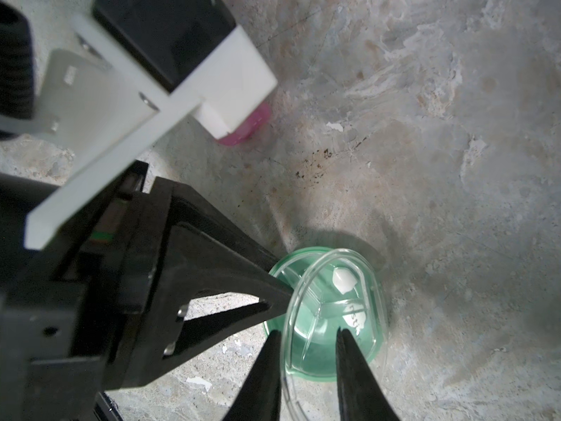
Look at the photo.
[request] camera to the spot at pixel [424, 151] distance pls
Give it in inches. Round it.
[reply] 5 inches
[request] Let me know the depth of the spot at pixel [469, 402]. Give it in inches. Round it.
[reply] 5 inches
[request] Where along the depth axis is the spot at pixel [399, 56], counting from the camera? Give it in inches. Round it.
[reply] 5 inches
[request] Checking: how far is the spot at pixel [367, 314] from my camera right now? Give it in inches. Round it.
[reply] 5 inches
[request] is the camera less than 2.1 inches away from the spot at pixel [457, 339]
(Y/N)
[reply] N
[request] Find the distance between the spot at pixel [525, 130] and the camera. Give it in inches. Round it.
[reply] 5 inches
